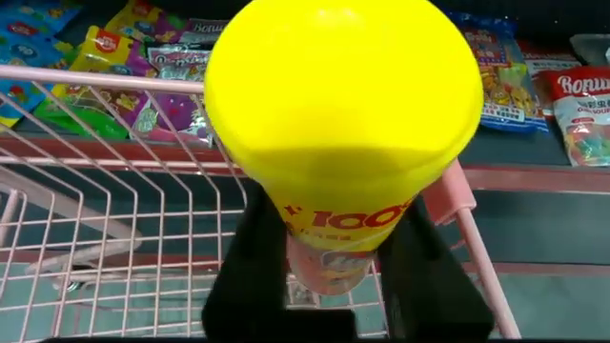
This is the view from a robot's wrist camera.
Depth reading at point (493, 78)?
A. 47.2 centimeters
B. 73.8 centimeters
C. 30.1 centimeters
A. 47.2 centimeters
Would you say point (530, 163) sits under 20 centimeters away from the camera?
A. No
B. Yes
A. No
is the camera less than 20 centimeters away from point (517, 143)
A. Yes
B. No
B. No
